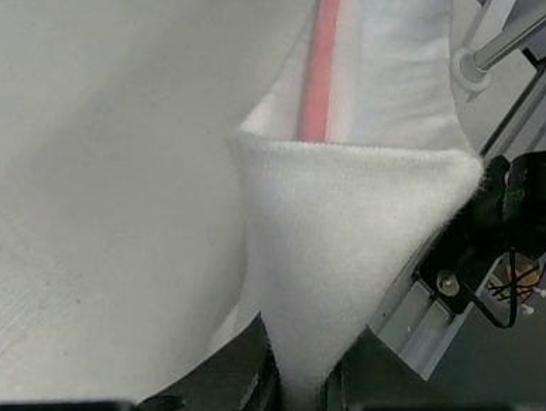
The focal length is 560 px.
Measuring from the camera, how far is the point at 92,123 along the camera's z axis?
0.483 m

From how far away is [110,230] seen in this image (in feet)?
1.525

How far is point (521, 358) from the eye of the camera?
583mm

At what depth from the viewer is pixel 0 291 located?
1.401 feet

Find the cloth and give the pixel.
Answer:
(340, 226)

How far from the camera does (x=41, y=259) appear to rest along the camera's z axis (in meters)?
0.442

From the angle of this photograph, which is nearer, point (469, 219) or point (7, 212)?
point (7, 212)

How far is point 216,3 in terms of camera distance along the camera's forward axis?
1.826ft

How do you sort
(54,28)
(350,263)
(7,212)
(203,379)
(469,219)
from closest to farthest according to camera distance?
(203,379) < (350,263) < (7,212) < (54,28) < (469,219)

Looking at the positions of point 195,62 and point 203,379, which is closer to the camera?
point 203,379

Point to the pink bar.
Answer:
(325, 40)

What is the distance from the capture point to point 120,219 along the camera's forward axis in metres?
0.470

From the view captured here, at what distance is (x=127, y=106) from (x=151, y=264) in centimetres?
13.9

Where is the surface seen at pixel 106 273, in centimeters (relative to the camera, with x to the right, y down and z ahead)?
(-13.1, 5.4, 45.6)

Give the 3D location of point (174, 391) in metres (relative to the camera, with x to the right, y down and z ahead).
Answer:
(-0.014, 0.027, 0.080)

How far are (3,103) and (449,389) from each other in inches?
18.81

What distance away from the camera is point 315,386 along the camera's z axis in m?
0.085

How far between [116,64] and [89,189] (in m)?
0.116

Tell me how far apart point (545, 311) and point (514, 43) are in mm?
305
